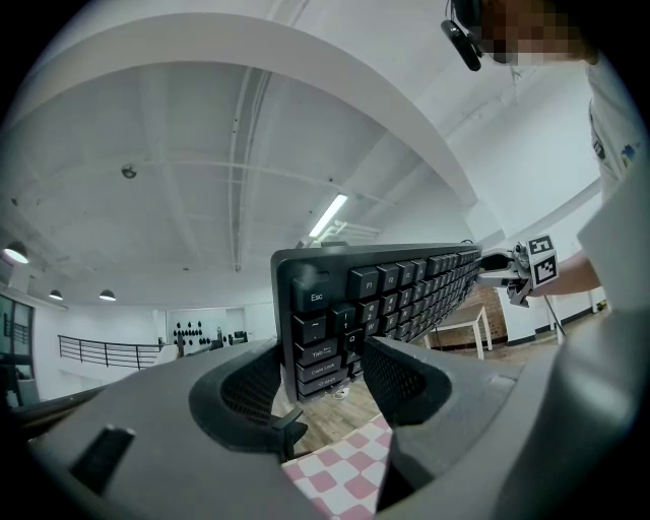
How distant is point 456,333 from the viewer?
2187 mm

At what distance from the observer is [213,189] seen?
2.301 m

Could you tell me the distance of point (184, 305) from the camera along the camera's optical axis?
14.874 ft

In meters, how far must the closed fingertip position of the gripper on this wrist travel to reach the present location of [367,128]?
2.653

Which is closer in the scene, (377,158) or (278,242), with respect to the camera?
(377,158)

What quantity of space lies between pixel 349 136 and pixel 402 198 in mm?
1861

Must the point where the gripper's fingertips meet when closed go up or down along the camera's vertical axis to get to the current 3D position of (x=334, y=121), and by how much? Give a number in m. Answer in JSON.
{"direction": "up", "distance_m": 1.930}

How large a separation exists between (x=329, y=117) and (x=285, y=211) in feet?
6.767

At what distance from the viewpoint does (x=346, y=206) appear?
3.191 meters

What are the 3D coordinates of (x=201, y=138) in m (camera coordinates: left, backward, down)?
(1.644, -1.416, -1.656)

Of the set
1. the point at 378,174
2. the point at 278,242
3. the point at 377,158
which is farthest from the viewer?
the point at 278,242

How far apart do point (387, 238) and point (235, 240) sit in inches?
154.20

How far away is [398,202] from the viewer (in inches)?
124.99

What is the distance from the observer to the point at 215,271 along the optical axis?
5358 millimetres

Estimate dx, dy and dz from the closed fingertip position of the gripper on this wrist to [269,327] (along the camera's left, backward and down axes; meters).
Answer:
(2.171, -5.590, 2.569)

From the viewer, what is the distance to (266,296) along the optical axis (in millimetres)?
6011

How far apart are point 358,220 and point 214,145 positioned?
3.246 meters

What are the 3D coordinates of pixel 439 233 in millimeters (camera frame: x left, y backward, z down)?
(-2146, -2481, -535)

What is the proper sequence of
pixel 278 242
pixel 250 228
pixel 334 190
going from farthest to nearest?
pixel 278 242
pixel 250 228
pixel 334 190

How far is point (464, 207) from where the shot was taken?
6.559 ft

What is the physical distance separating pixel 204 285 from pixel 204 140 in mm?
5324

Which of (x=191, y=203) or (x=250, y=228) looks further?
(x=250, y=228)

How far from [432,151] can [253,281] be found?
6500 mm

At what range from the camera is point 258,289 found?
5.954 metres

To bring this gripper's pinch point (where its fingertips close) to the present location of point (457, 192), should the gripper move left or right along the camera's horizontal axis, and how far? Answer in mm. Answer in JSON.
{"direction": "right", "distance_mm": 1621}

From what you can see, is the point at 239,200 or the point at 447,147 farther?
the point at 239,200

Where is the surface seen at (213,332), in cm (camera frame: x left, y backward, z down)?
(482.0, -558.9, 310.8)
